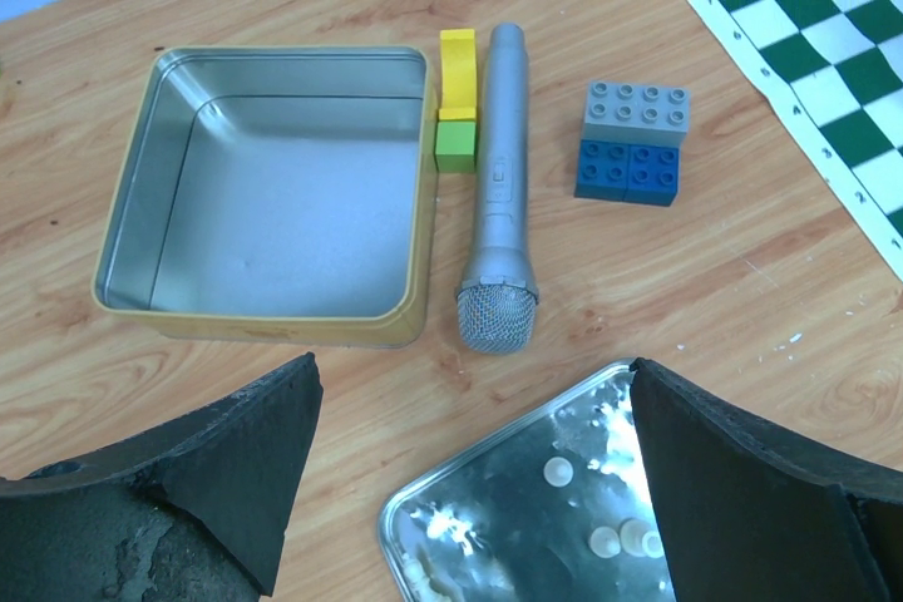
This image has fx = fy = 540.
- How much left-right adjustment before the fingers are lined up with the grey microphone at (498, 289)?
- 1.1 cm to the right.
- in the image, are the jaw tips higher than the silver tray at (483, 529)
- Yep.
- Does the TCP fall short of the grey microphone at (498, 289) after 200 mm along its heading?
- Nope.
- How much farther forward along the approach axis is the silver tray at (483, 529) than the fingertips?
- About 1.2 cm.
